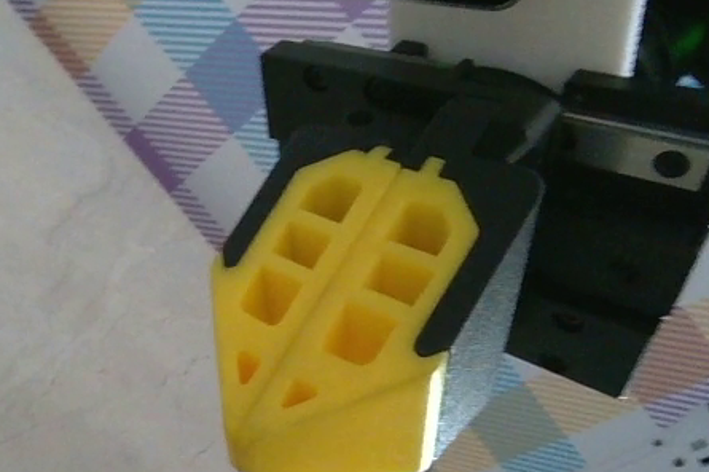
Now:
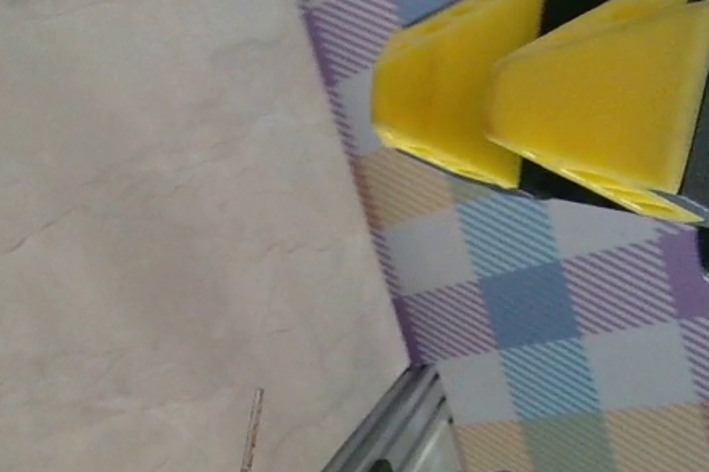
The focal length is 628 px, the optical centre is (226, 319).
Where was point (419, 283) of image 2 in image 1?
hidden
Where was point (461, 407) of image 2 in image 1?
hidden
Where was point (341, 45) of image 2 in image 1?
[173, 147]
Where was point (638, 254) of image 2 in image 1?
hidden
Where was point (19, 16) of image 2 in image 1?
out of view
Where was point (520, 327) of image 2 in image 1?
hidden
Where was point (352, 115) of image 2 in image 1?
[208, 203]
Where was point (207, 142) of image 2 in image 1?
[70, 319]
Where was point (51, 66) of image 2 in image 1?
out of view
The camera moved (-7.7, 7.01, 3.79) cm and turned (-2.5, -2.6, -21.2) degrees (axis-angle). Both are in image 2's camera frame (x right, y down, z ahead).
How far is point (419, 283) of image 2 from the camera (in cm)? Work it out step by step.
In image 1: hidden, so can't triangulate
Estimated depth ≈ 75.0 cm
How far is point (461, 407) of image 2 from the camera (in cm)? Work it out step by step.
In image 1: hidden, so can't triangulate
Estimated depth ≈ 77.1 cm
